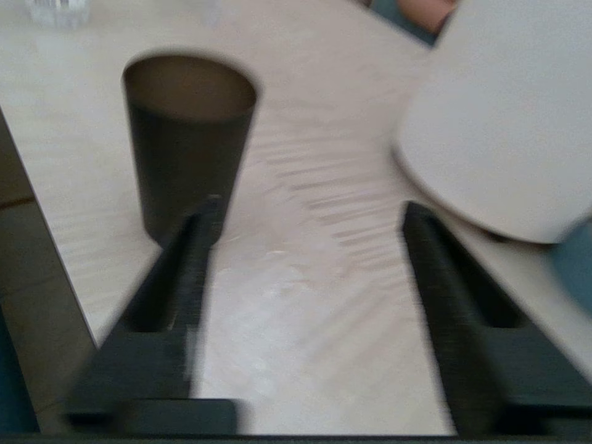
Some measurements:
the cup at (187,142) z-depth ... 21.2 cm
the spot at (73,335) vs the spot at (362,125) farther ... the spot at (73,335)
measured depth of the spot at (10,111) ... 33.9 cm
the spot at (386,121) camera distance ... 49.4 cm
